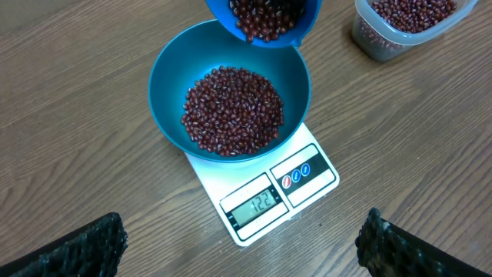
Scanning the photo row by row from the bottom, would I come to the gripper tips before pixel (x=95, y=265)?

No

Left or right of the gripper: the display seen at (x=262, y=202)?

Right

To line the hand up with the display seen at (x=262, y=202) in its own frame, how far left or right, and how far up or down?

19 millimeters right / 132 millimeters down

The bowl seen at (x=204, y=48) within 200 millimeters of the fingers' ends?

No

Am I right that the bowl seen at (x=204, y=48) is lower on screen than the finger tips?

No

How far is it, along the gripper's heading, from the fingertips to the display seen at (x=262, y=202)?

170 millimeters

